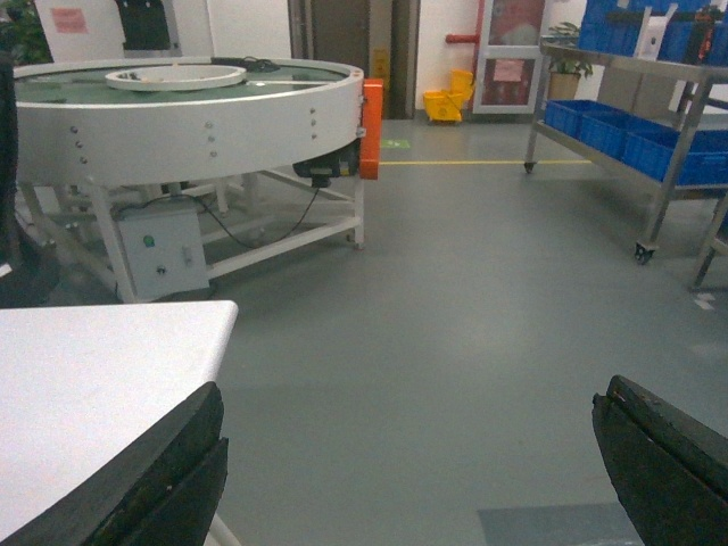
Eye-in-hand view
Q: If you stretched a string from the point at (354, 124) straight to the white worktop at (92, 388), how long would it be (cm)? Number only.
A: 169.9
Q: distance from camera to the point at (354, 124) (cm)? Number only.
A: 195.0
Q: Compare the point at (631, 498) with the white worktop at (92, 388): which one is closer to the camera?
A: point at (631, 498)
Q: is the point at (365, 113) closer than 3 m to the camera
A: yep
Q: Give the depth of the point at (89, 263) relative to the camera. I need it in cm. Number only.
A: 191.9
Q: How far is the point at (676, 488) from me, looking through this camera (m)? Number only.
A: 0.079
